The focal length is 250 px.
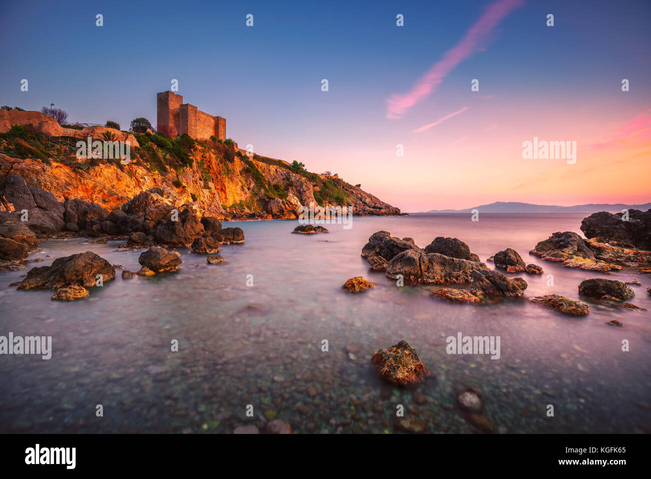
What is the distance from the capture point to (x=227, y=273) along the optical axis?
36.3 feet

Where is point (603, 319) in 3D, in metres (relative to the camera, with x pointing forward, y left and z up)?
(6.26, -6.89, -1.98)

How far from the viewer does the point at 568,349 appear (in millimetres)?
4871

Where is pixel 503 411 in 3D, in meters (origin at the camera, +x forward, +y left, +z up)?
(3.29, -2.33, -2.24)

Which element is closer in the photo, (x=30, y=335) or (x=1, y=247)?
(x=30, y=335)

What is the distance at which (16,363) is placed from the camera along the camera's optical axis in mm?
4227

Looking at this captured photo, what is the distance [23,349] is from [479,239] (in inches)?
1199

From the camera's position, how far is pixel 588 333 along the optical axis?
5547 millimetres

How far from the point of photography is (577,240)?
1385 cm

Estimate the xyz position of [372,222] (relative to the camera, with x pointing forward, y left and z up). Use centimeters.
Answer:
(6138, -1152, 402)

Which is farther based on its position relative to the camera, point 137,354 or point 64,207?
point 64,207

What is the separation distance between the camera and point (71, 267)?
26.3 feet

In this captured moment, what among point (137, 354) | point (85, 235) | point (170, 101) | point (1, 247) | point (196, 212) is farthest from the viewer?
point (170, 101)

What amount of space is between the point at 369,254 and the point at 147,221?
16.9 m

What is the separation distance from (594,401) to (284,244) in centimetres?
1995

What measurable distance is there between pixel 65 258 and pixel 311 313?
8574 mm

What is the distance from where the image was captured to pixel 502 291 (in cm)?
788

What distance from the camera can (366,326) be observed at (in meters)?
5.88

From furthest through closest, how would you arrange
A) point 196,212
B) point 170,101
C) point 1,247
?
point 170,101, point 196,212, point 1,247

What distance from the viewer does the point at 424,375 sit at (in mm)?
3998

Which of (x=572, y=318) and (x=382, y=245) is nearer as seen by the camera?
(x=572, y=318)

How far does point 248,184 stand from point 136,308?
63.3 metres

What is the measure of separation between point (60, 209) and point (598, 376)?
34.3 metres
